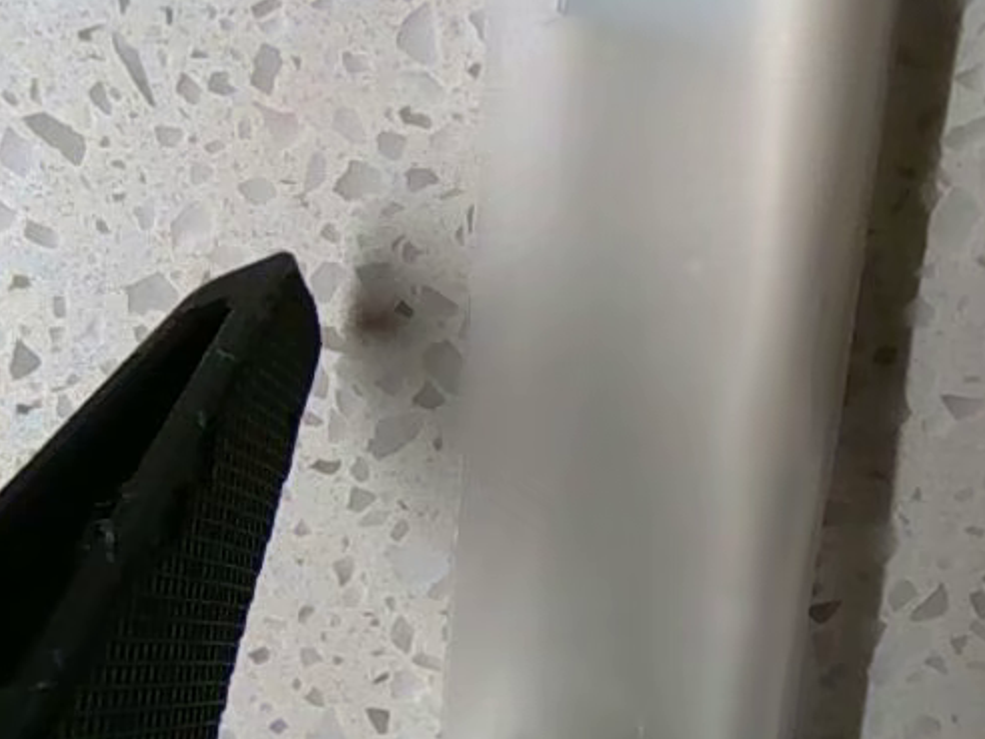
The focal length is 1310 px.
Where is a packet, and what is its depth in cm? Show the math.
Location: (663, 439)
Edge pixels: (469, 311), (846, 348)
Size in pixels = sqrt((846 - 469)^2 + (348 - 311)^2) = 379 px
True size: about 3.6 cm
Depth = focal length * true size / size in pixels = 1310 * 3.6 / 379 = 12.4 cm
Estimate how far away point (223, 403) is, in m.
0.096
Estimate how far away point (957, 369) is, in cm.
13.0
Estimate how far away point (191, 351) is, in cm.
10.1
